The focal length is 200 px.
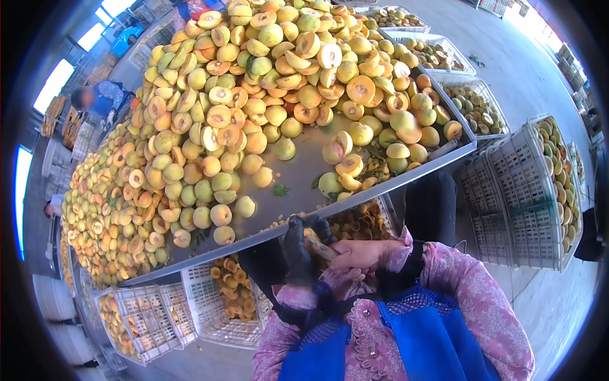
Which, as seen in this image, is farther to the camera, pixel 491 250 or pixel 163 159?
pixel 491 250

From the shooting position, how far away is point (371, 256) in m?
0.31

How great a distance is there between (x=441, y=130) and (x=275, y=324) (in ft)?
2.04

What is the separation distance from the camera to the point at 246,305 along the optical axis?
2.507 ft

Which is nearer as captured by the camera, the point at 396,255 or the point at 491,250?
the point at 396,255

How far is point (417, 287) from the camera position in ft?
0.83

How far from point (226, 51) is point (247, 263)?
0.56 metres

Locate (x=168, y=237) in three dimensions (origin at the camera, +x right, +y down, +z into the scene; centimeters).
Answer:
(-53.9, 15.4, 56.3)

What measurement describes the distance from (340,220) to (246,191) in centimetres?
31.8

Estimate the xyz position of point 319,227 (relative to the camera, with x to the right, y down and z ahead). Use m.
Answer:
(0.013, 0.062, 0.382)

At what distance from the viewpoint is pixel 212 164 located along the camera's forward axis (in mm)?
442

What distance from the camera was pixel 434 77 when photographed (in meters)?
0.64

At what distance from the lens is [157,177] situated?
16.84 inches

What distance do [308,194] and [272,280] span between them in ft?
0.80

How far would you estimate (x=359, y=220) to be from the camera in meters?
0.62

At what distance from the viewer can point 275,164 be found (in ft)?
1.72

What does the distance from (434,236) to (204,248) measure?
2.019 ft

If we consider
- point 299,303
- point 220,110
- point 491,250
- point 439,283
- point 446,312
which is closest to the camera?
point 446,312

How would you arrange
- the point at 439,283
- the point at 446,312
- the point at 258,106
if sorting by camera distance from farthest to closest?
the point at 258,106 > the point at 439,283 > the point at 446,312

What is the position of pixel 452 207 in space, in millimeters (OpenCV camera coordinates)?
(330, 29, 376)

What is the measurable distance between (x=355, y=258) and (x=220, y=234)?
0.33 metres

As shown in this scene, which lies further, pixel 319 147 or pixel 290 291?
pixel 319 147

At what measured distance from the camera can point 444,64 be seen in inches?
25.48
